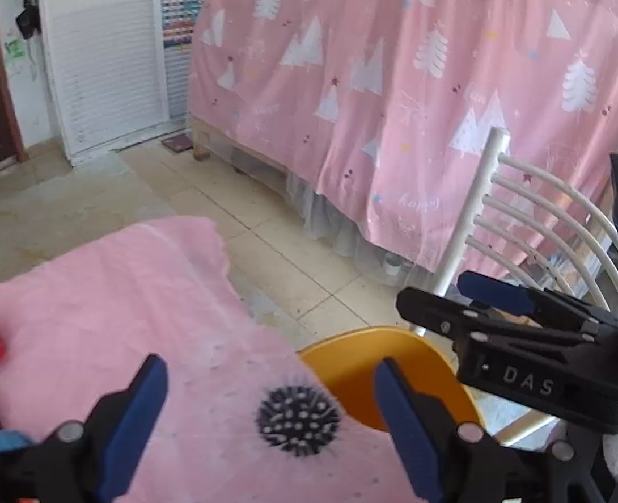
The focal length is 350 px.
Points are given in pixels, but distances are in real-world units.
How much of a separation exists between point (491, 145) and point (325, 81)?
3.145 feet

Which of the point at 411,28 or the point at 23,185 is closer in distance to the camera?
the point at 411,28

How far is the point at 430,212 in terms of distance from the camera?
111.2 cm

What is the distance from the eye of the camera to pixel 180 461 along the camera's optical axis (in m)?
0.161

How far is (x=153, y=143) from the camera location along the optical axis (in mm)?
2160

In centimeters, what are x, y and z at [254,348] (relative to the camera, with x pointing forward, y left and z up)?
(23.3, 3.7, -6.6)

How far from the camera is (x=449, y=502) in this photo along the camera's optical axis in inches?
2.26

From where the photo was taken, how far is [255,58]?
139.4 centimetres

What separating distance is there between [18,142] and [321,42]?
7.687ft

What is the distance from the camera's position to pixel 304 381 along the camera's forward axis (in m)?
0.216

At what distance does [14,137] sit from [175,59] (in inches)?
54.33

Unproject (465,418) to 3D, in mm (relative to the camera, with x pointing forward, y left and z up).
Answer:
(338, -184, -184)

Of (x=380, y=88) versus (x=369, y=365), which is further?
(x=380, y=88)

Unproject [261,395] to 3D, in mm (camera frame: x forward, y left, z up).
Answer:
(202, 28, -89)

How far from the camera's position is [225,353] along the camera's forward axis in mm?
225

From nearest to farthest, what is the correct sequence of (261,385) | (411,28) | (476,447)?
(476,447) < (261,385) < (411,28)

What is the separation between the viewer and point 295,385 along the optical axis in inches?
8.32

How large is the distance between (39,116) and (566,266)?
3178mm

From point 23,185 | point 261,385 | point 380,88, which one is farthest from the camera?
point 23,185

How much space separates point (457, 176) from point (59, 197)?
199.8cm

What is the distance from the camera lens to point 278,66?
134.3 cm

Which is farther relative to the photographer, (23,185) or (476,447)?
(23,185)

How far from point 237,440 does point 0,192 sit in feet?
8.336
